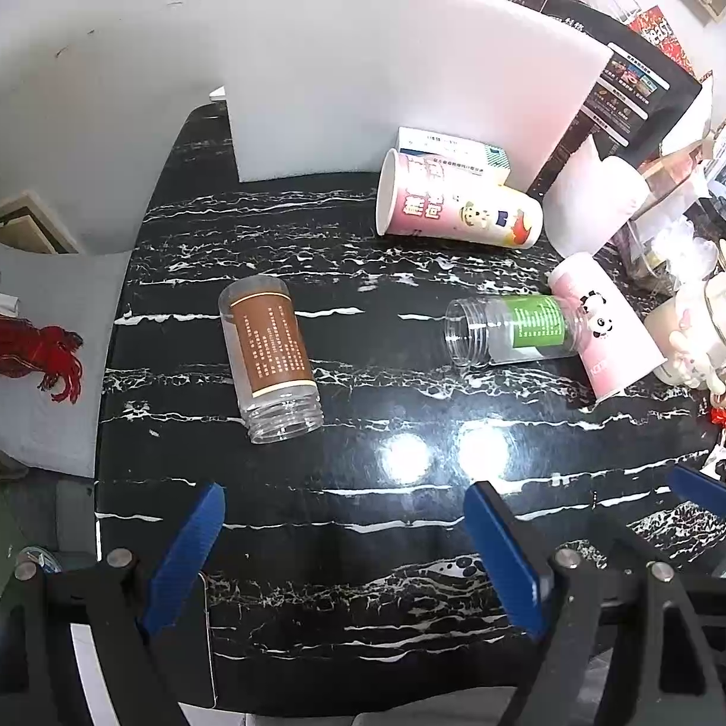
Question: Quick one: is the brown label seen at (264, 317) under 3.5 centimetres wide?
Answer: No

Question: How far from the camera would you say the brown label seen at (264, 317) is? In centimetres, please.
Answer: It's roughly 26.0 centimetres from the lens.

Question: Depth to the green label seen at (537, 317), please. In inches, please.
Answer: Its depth is about 10.7 inches.

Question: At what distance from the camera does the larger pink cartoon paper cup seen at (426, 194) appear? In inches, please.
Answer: The camera is 11.3 inches from the larger pink cartoon paper cup seen at (426, 194).

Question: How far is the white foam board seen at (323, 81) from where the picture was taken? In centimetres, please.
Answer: 25.7 centimetres.

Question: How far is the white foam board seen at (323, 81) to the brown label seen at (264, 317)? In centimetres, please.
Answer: Estimated: 23.7 centimetres.

